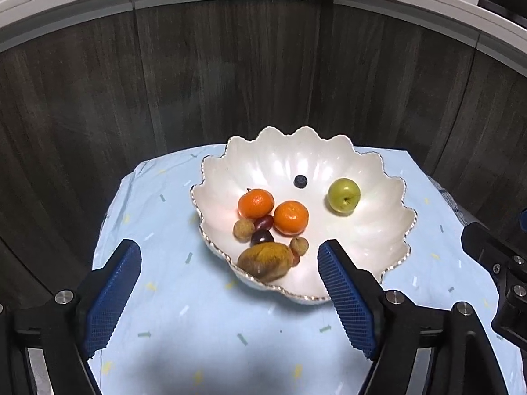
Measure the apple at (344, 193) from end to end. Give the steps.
Physical size ≈ 4.9 cm
Edges: (335, 211), (352, 179)
Size in pixels = √((352 - 335)² + (211 - 179)²) = 36 px
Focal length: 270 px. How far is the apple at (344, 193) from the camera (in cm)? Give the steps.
Distance = focal length × physical size / size in pixels = 270 × 4.9 / 36 = 36.8 cm
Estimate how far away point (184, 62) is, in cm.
45.9
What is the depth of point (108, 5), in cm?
32.8
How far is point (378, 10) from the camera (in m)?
0.424
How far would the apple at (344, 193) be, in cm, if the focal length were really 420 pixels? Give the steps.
Distance = focal length × physical size / size in pixels = 420 × 4.9 / 36 = 57.2 cm
